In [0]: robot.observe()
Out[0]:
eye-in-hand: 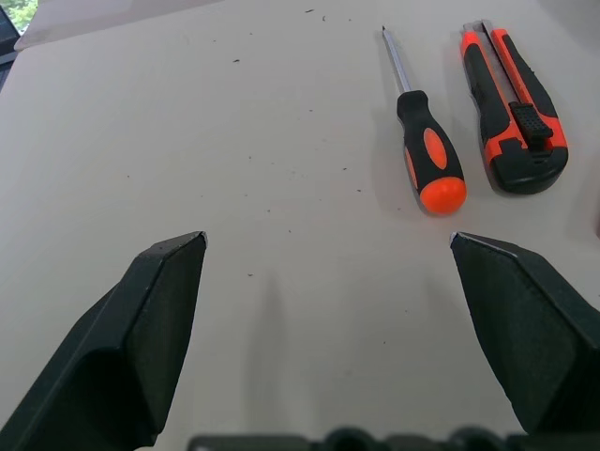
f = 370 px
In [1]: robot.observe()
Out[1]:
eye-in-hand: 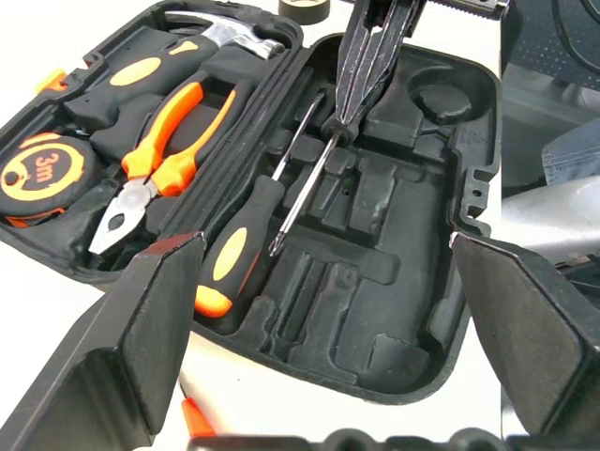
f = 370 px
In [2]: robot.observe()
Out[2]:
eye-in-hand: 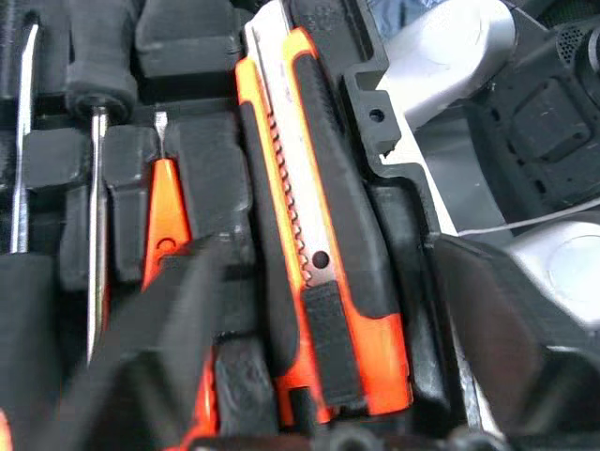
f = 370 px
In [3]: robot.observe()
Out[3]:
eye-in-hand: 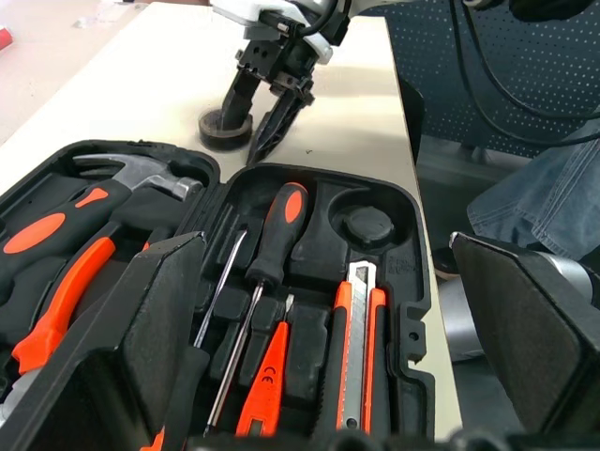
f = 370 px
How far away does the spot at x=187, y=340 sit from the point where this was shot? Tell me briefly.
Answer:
8.9 cm, roughly.
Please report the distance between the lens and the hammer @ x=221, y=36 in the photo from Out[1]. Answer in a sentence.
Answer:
It's roughly 28.8 cm from the lens.
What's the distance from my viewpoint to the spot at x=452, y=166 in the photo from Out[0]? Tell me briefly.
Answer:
Roughly 17.4 cm.
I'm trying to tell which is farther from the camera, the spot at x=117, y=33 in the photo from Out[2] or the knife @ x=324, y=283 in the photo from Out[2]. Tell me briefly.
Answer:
Probably the spot at x=117, y=33 in the photo from Out[2].
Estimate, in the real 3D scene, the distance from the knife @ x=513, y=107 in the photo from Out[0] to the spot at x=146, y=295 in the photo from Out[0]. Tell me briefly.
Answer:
approx 20.6 cm
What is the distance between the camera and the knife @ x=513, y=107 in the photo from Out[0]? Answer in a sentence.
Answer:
It's roughly 19.6 cm from the lens.
